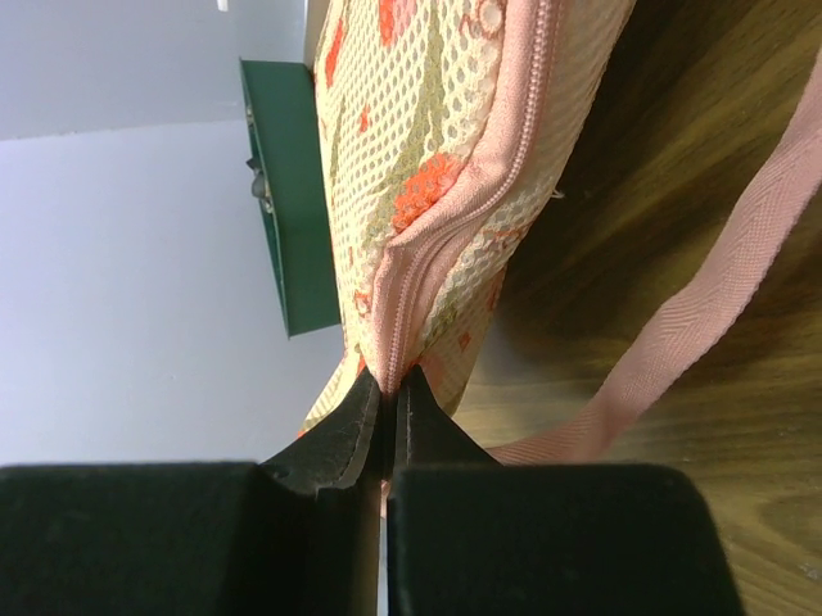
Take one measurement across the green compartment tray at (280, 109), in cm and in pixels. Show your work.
Real span ~ 33.2 cm
Edge pixels: (275, 62), (308, 330)
Span in the image = sqrt((308 - 275)**2 + (330 - 62)**2) = 270 px
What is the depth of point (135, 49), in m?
0.62
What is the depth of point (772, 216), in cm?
11.1
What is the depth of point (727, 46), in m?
0.12
